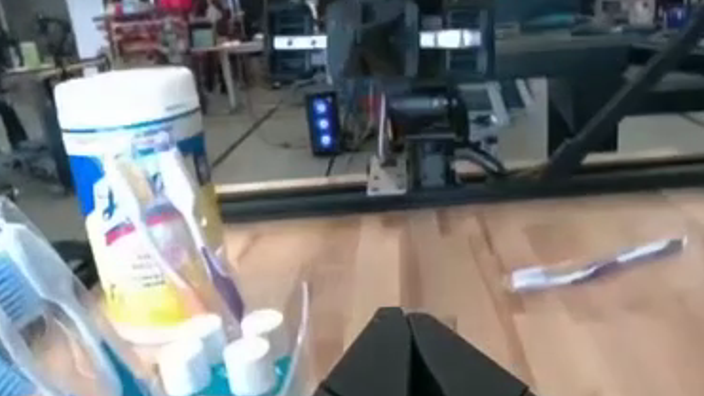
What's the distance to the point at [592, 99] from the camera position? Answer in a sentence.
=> The point at [592, 99] sits about 1127 mm away.
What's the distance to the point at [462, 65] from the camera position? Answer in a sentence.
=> The point at [462, 65] sits about 518 mm away.
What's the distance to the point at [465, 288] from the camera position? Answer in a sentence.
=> The point at [465, 288] sits about 542 mm away.
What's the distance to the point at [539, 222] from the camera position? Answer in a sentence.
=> The point at [539, 222] sits about 672 mm away.
